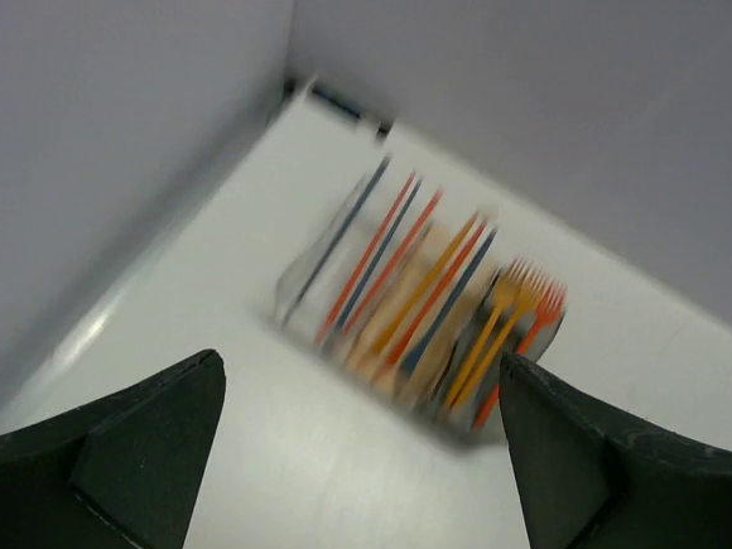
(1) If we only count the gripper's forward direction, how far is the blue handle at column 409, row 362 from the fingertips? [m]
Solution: The approach depth from the fingertips to the blue handle at column 409, row 362 is about 0.181 m.
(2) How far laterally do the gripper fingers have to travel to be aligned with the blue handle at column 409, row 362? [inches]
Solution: I need to move sideways to line up with the blue handle at column 409, row 362, and the move is 1.4 in right.
